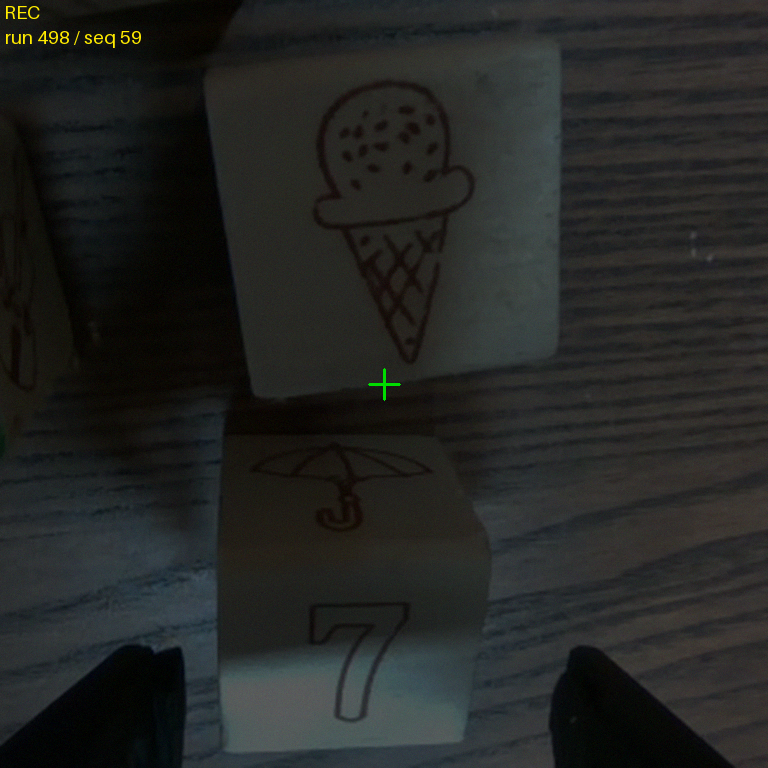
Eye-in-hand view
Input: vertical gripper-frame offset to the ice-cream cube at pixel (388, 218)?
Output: Up by 5.8 centimeters
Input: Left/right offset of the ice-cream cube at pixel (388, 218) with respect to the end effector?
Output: Right by 0.5 centimeters
